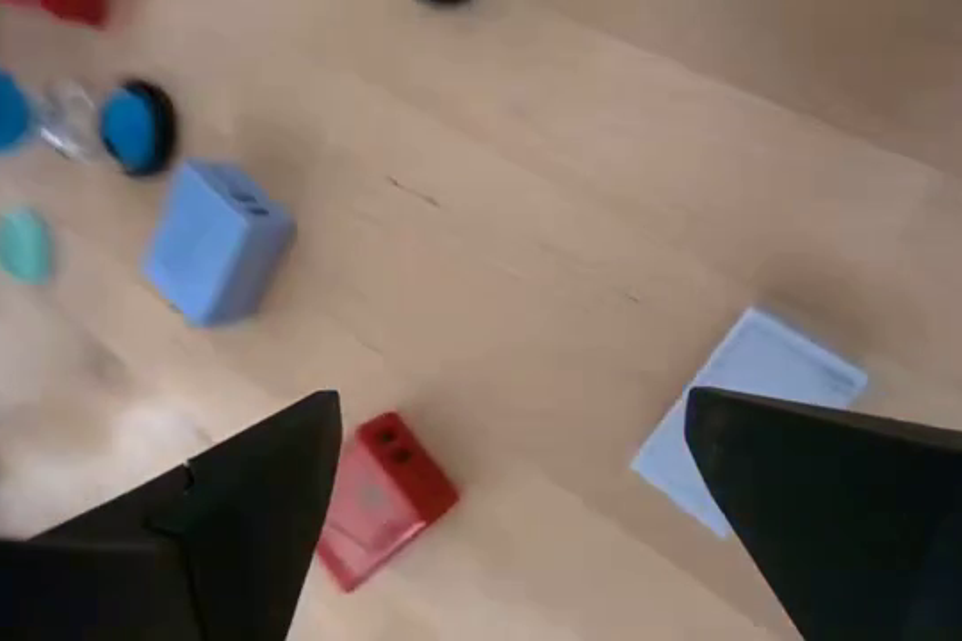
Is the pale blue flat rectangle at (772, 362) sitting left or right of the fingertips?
right
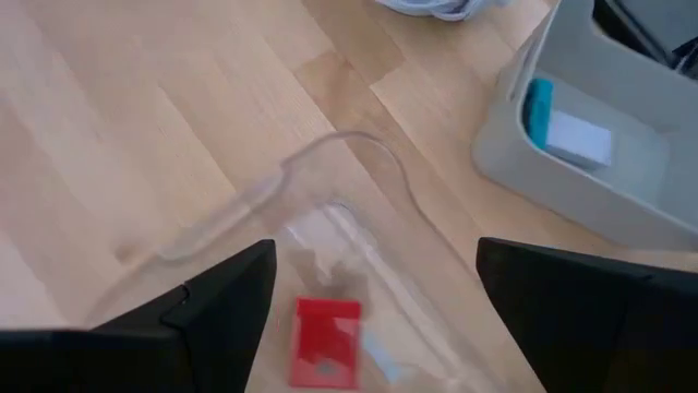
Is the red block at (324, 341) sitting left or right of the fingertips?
left
